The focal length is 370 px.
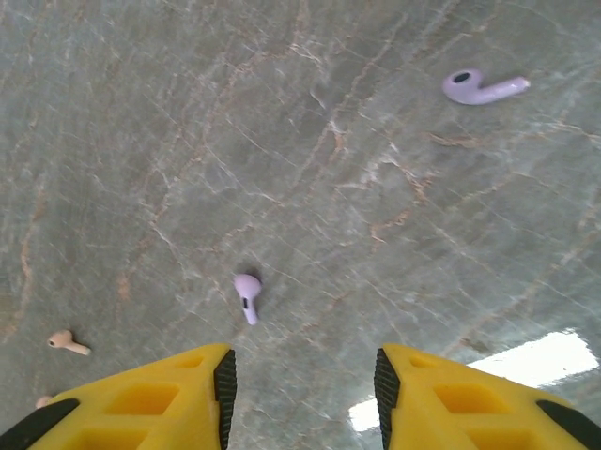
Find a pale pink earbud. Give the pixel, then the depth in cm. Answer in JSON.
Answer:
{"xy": [68, 343], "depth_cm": 29.8}

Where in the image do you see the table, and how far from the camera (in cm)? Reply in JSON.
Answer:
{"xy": [376, 187], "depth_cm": 18.4}

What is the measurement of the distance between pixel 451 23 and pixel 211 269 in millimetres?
185

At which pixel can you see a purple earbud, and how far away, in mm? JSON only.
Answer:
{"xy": [247, 294], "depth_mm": 211}

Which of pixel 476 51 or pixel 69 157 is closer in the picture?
pixel 476 51

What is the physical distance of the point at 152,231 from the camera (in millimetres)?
247

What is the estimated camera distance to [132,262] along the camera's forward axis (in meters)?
0.260

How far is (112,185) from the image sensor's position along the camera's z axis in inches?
9.97

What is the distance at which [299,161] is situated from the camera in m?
0.197

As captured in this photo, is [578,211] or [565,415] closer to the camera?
[565,415]

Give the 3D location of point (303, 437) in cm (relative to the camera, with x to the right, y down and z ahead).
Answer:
(0.0, 13.8, 23.3)

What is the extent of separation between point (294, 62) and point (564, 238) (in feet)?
0.494

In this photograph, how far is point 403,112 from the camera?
17.2 cm

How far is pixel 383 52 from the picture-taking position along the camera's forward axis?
0.170m

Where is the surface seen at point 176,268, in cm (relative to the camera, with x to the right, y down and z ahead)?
(-8.6, 3.1, 24.6)

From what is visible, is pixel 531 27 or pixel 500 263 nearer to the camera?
pixel 531 27

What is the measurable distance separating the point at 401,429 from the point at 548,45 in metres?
0.156

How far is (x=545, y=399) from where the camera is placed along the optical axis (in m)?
0.063

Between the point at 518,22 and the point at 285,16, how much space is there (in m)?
0.106

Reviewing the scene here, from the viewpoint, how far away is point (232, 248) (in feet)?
0.737
